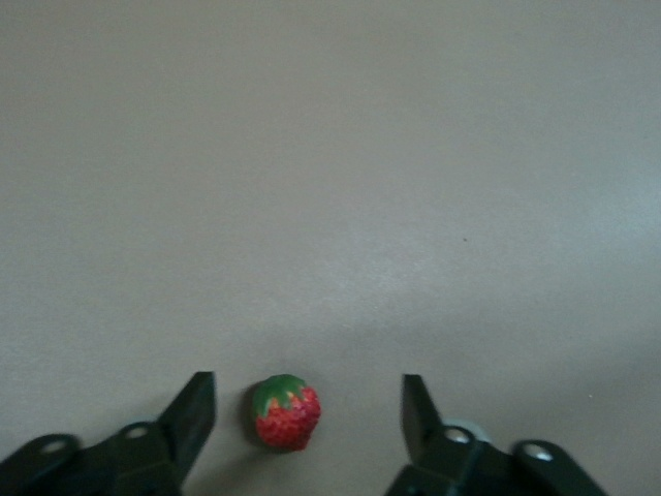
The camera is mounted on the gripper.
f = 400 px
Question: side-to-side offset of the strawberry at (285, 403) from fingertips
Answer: Left 0.4 inches.

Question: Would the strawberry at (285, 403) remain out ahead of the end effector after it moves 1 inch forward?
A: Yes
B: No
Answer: B

